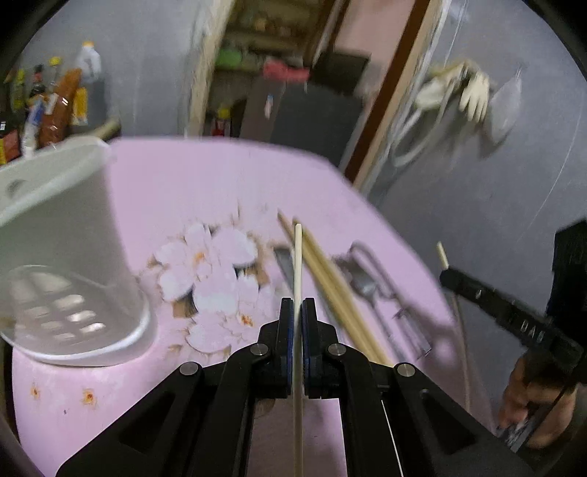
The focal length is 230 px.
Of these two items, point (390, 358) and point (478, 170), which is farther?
point (478, 170)

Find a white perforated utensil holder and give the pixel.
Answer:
(62, 257)

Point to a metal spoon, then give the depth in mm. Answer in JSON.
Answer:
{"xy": [363, 286], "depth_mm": 222}

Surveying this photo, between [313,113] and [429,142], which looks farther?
[313,113]

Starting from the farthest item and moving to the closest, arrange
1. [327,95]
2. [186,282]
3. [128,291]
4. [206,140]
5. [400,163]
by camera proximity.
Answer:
[327,95] → [400,163] → [206,140] → [186,282] → [128,291]

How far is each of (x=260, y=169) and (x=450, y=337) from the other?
1.166ft

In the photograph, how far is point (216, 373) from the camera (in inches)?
2.62

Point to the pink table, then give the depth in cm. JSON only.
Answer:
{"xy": [220, 176], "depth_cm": 29.1}

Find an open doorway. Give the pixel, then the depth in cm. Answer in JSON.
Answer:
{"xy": [286, 73], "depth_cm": 125.4}

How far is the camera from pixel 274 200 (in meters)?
0.290

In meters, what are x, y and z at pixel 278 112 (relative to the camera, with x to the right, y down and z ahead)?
(-0.073, -0.618, 0.896)

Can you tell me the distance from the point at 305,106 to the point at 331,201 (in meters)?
0.847

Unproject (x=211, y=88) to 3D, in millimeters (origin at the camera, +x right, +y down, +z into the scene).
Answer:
(-662, -1261, 1378)

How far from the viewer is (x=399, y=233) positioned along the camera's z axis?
3.008 feet

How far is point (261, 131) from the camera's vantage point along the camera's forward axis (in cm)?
106.3

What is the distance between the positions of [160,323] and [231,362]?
0.344 ft

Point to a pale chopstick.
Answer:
(298,257)

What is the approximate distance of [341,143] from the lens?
1.164 meters

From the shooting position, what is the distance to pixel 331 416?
125 mm

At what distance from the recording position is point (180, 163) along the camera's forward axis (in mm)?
290

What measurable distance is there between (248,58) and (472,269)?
1903 millimetres

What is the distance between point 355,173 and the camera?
0.957 m
